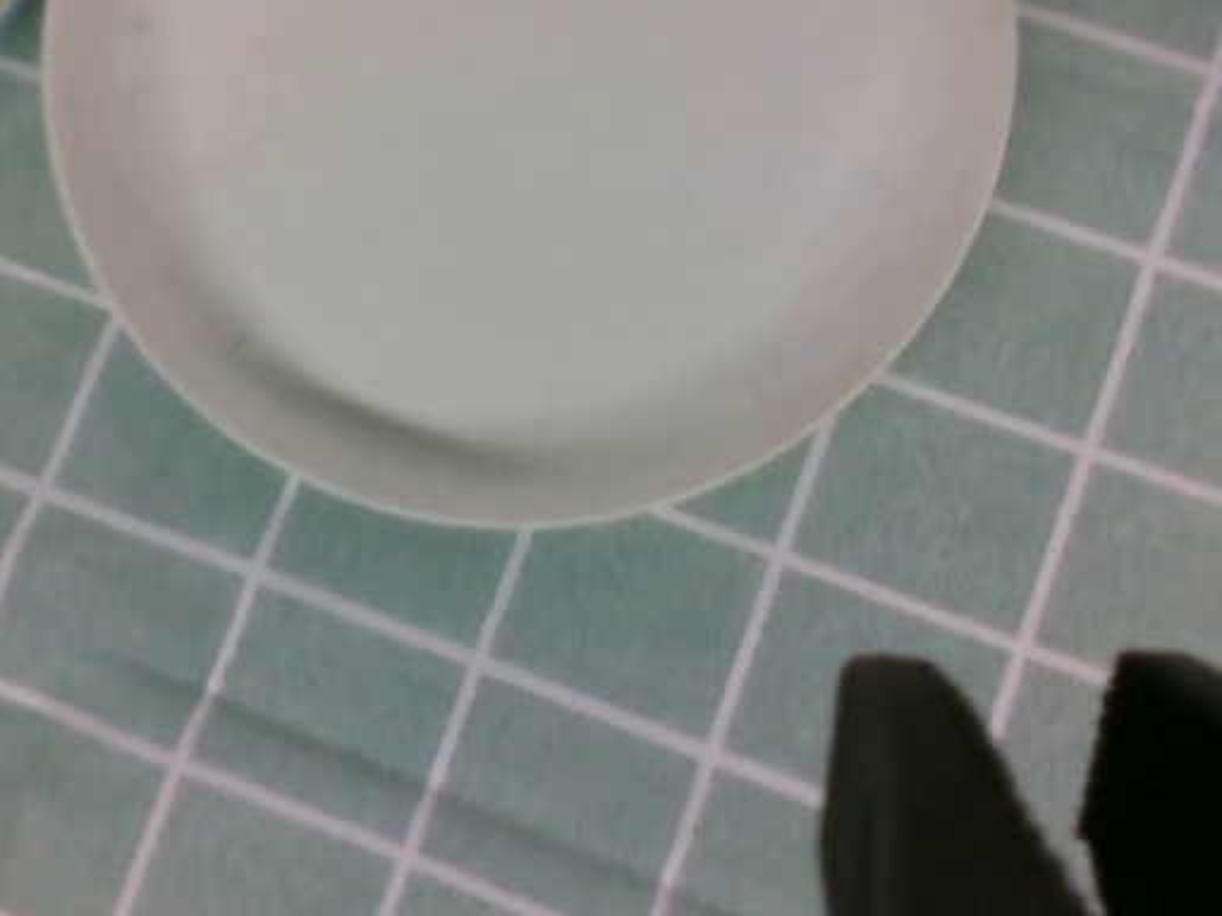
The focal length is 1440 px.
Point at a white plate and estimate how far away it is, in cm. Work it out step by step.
Pixel: (529, 125)
Edges: (53, 145), (1003, 145)
Size in the image = 1003 − 53 = 950 px
True size ≈ 18.9 cm
Distance from the camera = focal length × true size / size in the image = 1440 × 18.9 / 950 = 28.6 cm
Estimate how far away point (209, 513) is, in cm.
30.3
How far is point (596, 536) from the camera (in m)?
0.30
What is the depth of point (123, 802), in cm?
29.7
